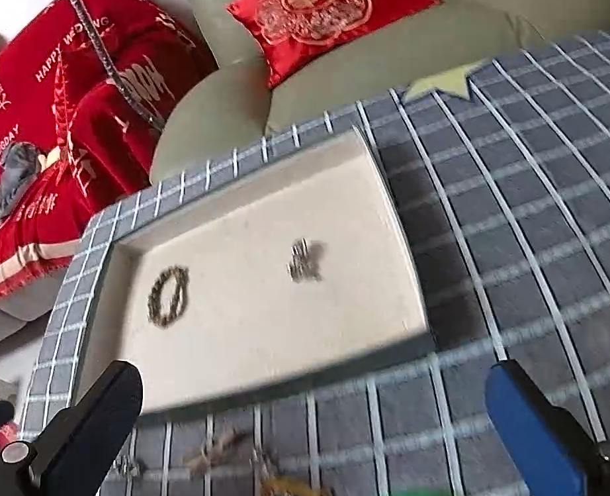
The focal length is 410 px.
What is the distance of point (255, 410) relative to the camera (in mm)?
255

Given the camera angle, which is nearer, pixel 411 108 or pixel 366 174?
pixel 366 174

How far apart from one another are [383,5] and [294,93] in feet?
0.935

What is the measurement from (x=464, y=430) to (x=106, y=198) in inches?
38.50

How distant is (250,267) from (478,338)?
0.191m

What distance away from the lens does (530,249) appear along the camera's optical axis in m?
0.237

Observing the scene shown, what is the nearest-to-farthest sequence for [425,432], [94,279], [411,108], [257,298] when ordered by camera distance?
[425,432] < [257,298] < [411,108] < [94,279]

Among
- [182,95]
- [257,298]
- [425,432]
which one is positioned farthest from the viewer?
[182,95]

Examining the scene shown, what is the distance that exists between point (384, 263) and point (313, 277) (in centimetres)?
5.4

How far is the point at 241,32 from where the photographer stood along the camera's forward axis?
3.361 ft

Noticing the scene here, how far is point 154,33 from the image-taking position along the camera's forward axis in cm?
124.3

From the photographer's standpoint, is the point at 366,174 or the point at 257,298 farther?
the point at 366,174

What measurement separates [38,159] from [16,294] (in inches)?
21.46

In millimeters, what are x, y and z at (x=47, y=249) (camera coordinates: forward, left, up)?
(1052, 774, -6)

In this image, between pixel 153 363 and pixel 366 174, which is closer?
pixel 153 363

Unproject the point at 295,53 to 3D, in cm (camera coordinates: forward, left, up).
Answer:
(79.6, 2.2, 41.1)

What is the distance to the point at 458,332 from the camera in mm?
229

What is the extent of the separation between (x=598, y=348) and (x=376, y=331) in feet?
0.456

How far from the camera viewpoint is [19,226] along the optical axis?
42.33 inches

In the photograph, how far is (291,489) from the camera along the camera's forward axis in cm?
20.4

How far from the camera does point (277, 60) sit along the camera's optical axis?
0.830 m

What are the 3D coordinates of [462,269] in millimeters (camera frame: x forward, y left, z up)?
(253, -103, -14)

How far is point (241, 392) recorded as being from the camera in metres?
0.232
